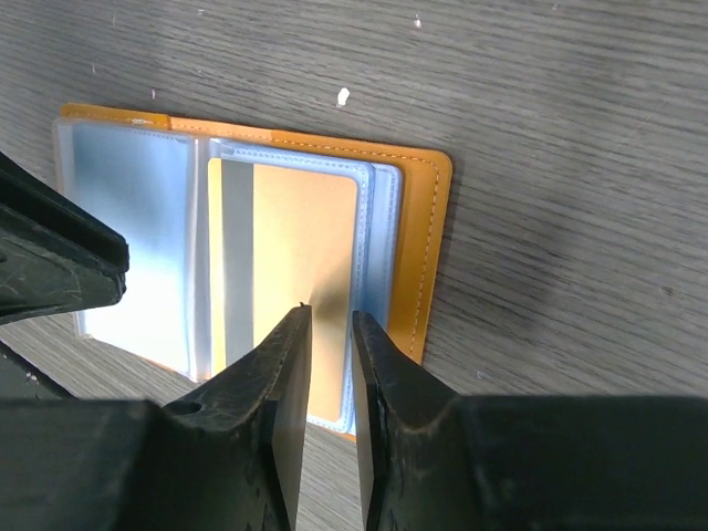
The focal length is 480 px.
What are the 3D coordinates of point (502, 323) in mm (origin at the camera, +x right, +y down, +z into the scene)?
(43, 17, 139)

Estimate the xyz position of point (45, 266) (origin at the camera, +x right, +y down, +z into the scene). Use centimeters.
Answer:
(-9.3, 0.0, 14.0)

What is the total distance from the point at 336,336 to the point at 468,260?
1.92 inches

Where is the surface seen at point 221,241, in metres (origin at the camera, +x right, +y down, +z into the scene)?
(-0.046, -0.008, 0.164)

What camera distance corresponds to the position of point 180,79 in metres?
0.169

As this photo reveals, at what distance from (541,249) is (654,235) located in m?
0.026

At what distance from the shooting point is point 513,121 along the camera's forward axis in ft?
0.409

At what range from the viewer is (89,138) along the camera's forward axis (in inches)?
7.23

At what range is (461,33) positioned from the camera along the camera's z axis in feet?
0.410

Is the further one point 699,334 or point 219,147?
point 219,147

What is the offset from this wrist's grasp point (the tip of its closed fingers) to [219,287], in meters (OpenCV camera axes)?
(-0.040, -0.010, 0.021)

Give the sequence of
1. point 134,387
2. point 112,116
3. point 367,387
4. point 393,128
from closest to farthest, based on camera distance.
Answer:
point 367,387 → point 393,128 → point 112,116 → point 134,387

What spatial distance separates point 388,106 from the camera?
13.8cm

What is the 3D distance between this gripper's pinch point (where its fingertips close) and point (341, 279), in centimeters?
1.4

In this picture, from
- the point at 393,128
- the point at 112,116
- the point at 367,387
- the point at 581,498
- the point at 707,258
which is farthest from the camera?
the point at 112,116

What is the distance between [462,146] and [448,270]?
0.117 ft

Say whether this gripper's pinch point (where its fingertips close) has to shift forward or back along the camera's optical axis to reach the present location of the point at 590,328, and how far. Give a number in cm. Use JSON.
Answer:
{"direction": "back", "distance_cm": 2.0}

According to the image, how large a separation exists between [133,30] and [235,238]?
0.089 m

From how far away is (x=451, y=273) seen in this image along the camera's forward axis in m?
0.142

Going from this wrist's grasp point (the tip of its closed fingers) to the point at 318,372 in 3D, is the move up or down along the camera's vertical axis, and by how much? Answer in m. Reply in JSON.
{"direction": "down", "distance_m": 0.019}

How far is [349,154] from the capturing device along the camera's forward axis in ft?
0.473

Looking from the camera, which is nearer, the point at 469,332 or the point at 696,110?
the point at 696,110

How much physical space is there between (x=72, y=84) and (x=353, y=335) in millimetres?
162

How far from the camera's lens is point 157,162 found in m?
0.169

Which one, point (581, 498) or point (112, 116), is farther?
point (112, 116)

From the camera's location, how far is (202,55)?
16.3cm

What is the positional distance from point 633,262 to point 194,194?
0.443 ft
